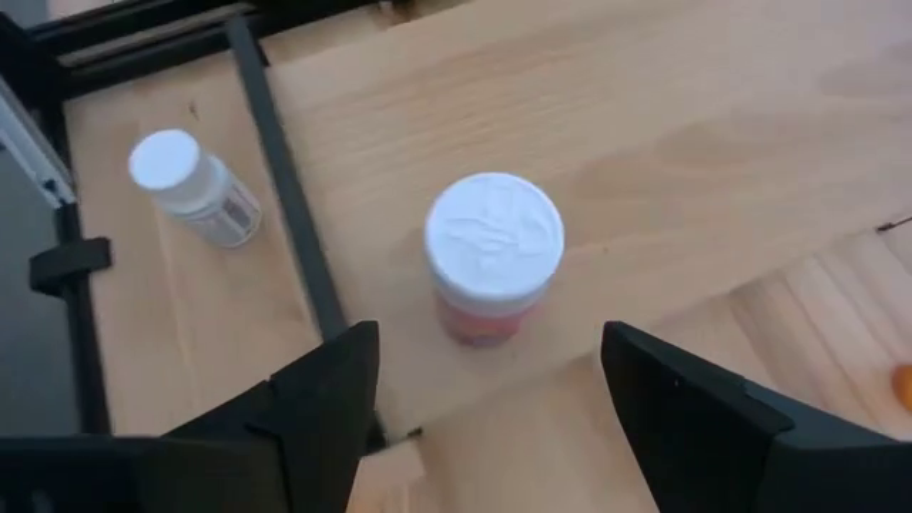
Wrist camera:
Want the white-capped bottle seen at x=188, y=180 closer to the image centre? Push it from which side, right or left?
=> left
Cutting a strip off one side of this photo to lose the white-capped bottle seen at x=188, y=180 but keep the white cap seen at x=492, y=225, which side should I cut, right or left?
=> left
